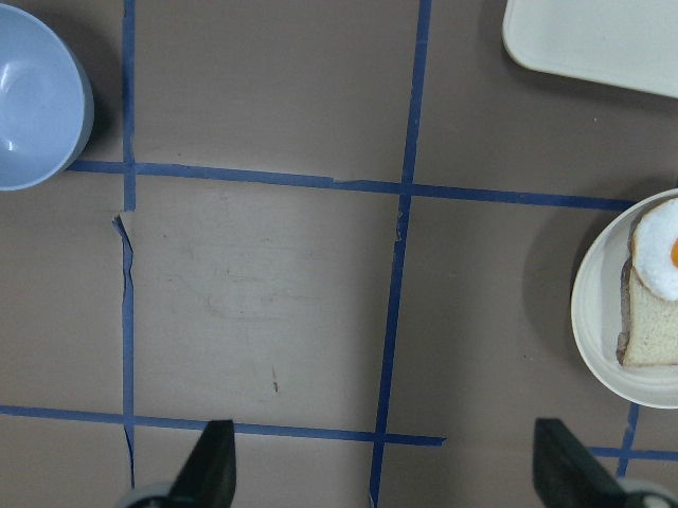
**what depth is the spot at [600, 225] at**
43.5 centimetres

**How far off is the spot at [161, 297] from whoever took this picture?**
44.4 centimetres

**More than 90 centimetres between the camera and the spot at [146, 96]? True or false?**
false

